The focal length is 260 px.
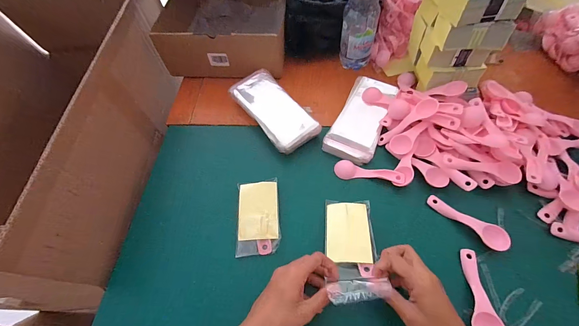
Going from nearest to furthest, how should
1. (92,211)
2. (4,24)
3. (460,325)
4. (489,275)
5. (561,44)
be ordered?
(460,325) → (489,275) → (92,211) → (561,44) → (4,24)

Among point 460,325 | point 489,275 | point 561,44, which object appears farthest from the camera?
point 561,44

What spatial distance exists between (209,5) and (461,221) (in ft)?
2.344

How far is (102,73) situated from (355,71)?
469 millimetres

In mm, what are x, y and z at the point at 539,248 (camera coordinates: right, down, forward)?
(355, 122, 370)

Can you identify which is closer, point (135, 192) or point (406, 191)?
point (406, 191)

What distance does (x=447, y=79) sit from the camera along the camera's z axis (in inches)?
18.42

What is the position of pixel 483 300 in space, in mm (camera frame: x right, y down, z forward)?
(241, 172, 324)

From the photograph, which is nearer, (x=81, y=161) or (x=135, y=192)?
(x=81, y=161)

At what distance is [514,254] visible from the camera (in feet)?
1.181

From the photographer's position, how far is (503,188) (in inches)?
16.03

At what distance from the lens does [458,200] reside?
41.1 centimetres

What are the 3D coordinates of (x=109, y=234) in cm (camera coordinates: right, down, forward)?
(-29.2, 11.5, 42.1)

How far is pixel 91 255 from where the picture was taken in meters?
0.385

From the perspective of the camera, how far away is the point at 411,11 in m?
0.533

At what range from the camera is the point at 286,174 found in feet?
1.516

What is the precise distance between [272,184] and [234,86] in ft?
0.727

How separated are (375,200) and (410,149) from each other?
106 mm

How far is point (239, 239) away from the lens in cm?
38.5

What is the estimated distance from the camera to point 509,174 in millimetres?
401

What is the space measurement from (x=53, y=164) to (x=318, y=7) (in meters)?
0.520

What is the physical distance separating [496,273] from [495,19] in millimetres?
364
